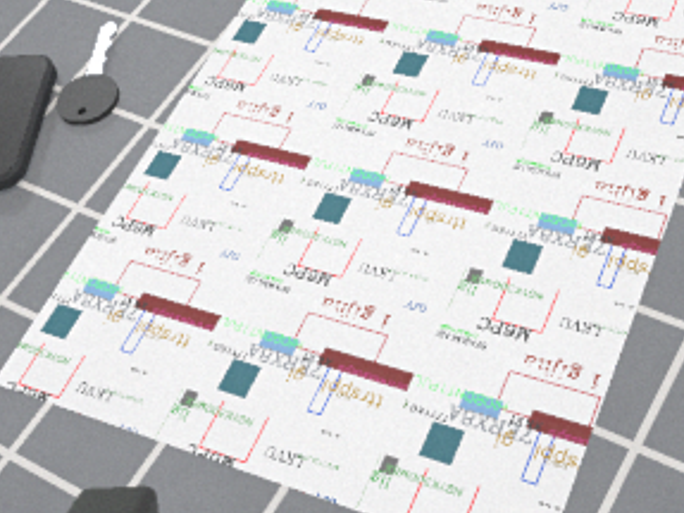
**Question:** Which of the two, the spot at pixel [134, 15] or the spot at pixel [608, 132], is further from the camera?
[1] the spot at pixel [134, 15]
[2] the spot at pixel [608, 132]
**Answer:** 1

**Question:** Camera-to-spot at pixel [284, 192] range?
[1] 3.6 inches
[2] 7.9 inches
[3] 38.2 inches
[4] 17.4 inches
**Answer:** 4

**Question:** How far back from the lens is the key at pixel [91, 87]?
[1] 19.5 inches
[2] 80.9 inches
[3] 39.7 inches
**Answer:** 1

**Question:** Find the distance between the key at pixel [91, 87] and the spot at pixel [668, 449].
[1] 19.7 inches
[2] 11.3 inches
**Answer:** 2

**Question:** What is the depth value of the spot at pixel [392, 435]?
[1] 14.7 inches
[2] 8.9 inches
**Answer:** 1

